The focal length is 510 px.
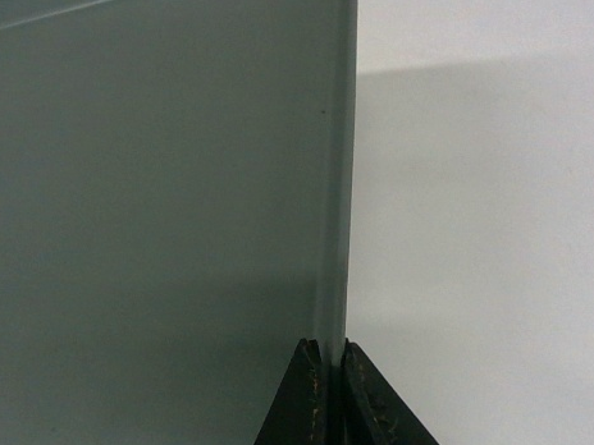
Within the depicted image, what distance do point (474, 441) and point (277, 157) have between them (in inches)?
5.59

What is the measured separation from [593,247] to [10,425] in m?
0.233

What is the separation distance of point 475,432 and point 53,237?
17.1 centimetres

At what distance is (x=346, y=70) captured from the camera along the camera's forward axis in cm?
14.6

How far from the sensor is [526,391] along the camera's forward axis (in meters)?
0.206

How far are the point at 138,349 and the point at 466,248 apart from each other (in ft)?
0.558

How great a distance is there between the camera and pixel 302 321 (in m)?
0.114

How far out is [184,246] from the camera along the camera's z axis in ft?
0.432

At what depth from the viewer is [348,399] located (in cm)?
8.2

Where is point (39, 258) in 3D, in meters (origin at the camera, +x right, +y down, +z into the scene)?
(-0.073, 0.010, 0.141)

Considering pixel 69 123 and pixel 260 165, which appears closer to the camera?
pixel 260 165

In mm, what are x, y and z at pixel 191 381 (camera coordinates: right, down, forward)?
(-24, 36, 113)

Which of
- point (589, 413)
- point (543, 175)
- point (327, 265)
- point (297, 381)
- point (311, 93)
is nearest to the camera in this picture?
point (297, 381)

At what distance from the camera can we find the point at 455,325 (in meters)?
0.225

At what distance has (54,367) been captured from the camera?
122 millimetres

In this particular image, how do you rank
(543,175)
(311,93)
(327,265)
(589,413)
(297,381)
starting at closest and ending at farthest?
(297,381) → (327,265) → (311,93) → (589,413) → (543,175)

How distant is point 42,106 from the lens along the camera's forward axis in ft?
0.579

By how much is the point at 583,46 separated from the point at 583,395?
19.3 centimetres

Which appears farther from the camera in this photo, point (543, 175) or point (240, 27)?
point (543, 175)

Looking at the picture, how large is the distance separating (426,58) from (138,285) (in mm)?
244

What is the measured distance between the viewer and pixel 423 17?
329 mm

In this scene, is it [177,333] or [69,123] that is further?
[69,123]

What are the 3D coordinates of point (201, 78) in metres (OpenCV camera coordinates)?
(-0.030, -0.045, 0.162)
